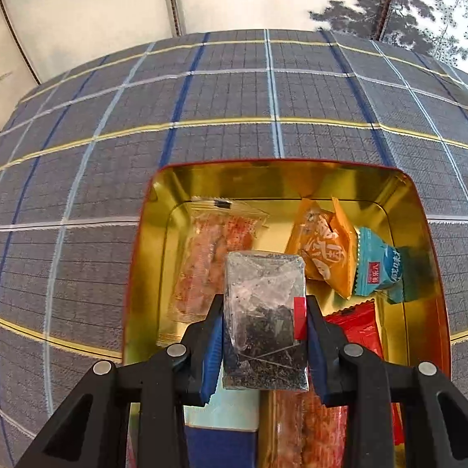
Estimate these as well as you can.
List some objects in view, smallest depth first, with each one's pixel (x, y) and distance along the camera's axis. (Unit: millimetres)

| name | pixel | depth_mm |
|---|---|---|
| teal candy packet | [379, 267] | 143 |
| orange snack packet | [326, 241] | 146 |
| gold metal tray | [414, 330] | 148 |
| red snack packet | [358, 322] | 151 |
| orange snack packet | [218, 227] | 163 |

